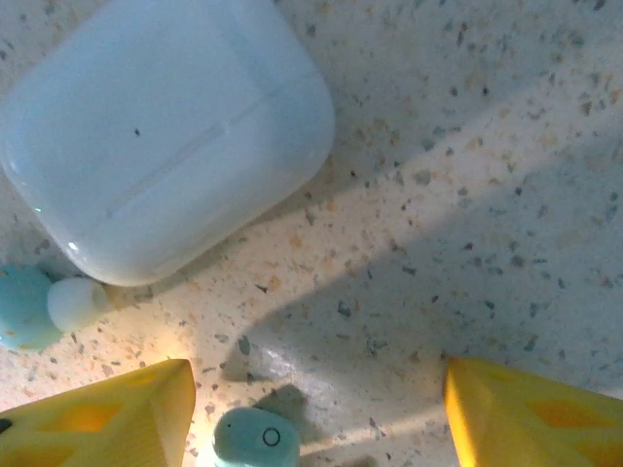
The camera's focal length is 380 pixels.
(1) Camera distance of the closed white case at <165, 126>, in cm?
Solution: The depth is 6.3 cm.
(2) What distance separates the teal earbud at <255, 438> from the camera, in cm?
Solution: Roughly 8.8 cm.
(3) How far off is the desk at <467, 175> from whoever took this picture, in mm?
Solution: About 81 mm.
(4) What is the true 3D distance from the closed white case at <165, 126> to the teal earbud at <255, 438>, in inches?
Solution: roughly 2.8 in
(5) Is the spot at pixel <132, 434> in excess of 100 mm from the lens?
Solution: No
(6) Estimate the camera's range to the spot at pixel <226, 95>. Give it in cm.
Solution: It's roughly 6.2 cm from the lens.
